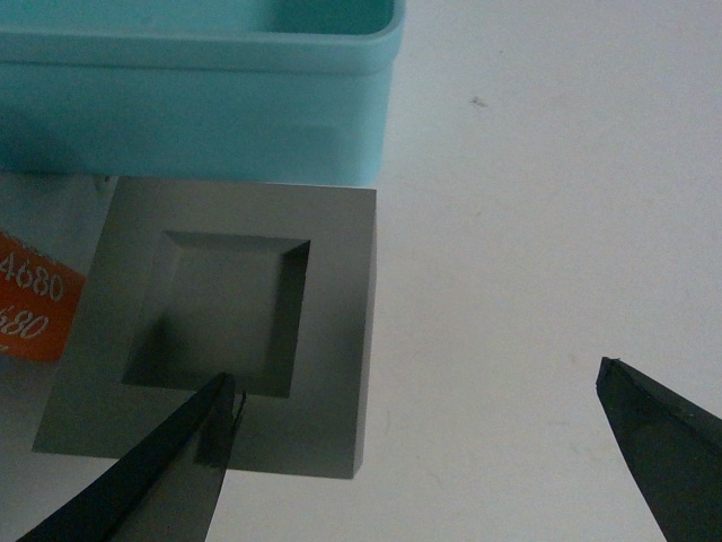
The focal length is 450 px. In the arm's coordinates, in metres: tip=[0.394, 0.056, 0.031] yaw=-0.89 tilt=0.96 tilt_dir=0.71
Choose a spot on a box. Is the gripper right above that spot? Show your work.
Box: at (266, 90)
Spot straight below the gripper: (385, 430)
Error right in the image ~ -0.045 m
Error up in the image ~ 0.113 m
Image right, in the arm's axes = (cos(yaw), sin(yaw)) = (cos(-0.89), sin(-0.89)) = (0.629, -0.777)
Image up, in the arm's axes = (-sin(yaw), cos(yaw)) = (0.777, 0.629)
Move = error right * image right + error up * image up = -0.045 * (0.629, -0.777) + 0.113 * (0.777, 0.629) = (0.059, 0.106) m
New position = tip + move = (0.394, 0.056) + (0.059, 0.106) = (0.453, 0.162) m
Distance to move = sqrt(0.059**2 + 0.106**2) = 0.121 m
Lined up (within 0.02 m)? 0.121 >= 0.02, so no
